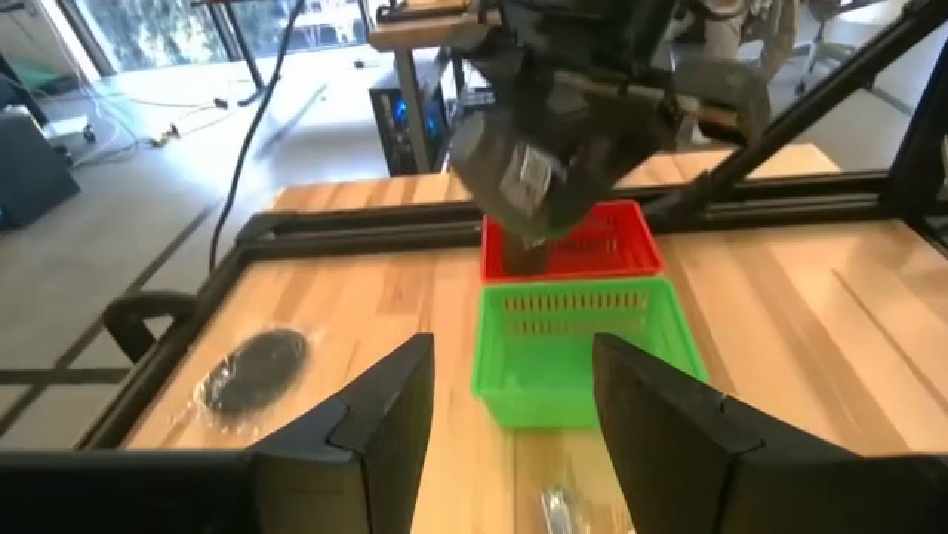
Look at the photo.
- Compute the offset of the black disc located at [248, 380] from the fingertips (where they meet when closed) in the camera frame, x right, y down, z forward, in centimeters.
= (-21.3, 7.7, 31.5)
